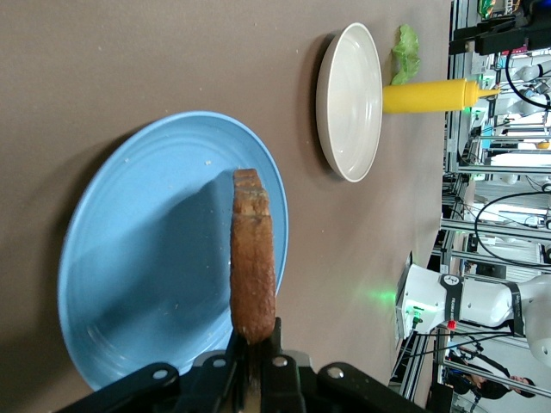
which one is more distant the surface at (28, 285) or the surface at (120, 256)
1: the surface at (28, 285)
2: the surface at (120, 256)
2: the surface at (120, 256)
Checking: how far is the surface at (50, 286) from my camera right now?
1: 36.1 centimeters
2: 8.2 centimeters
3: 17.2 centimeters
3: 17.2 centimeters
what is distance of the surface at (116, 31) to the camera
1: 18.8 centimeters
2: 36.4 centimeters
1: 18.8 centimeters
How far from the surface at (153, 78) is the surface at (83, 129)?
1: 15.0 centimeters
2: 3.6 centimeters
3: 9.3 centimeters
4: 5.8 centimeters
4: 5.8 centimeters
Given 30 centimeters, is the surface at (343, 268) nearer the camera than that?
1: Yes
2: No
2: No
